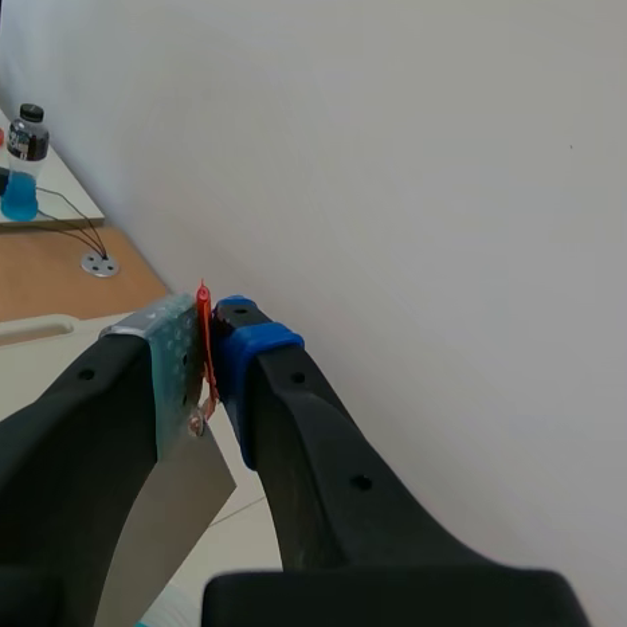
[request] Would the blue solution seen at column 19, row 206 be too wide for fingers opened to 0.1m?
A) No B) Yes
[reply] A
[request] Looking through the camera, how would the metal plate seen at column 97, row 266 have to move, left/right, up/down and forward/back, to end up at the blue solution seen at column 19, row 206?
A) 0.153m left, 0.118m up and 0.001m forward B) 0.153m left, 0.118m down and 0.001m forward C) 0.153m right, 0.118m down and 0.001m forward D) 0.153m right, 0.118m up and 0.001m forward
[reply] A
